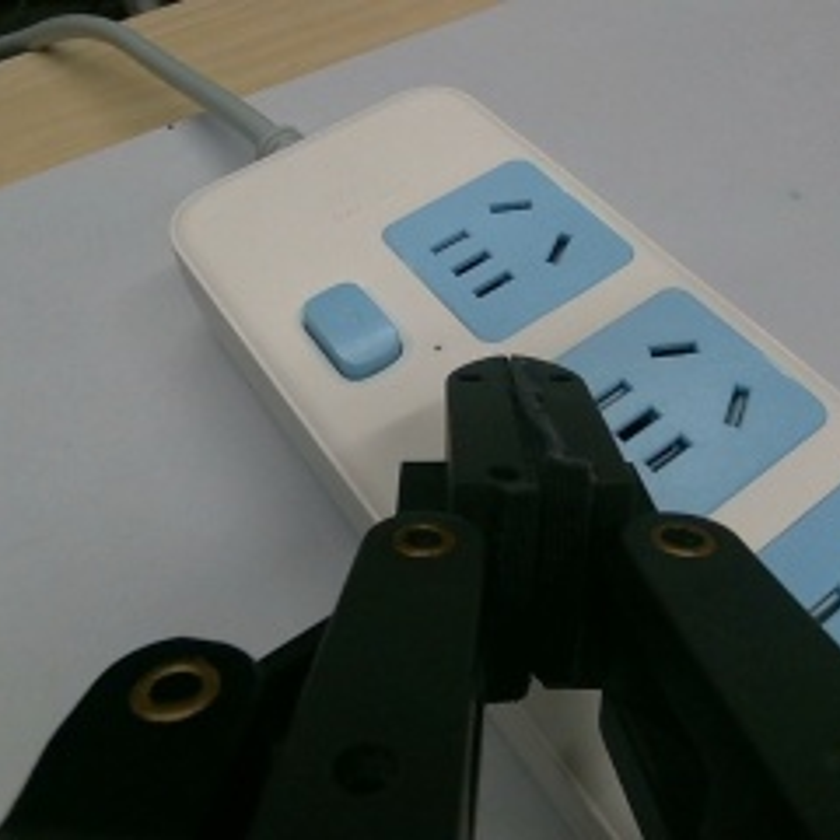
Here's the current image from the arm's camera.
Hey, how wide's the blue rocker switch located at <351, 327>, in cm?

1.1

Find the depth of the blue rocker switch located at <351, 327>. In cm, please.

12.6

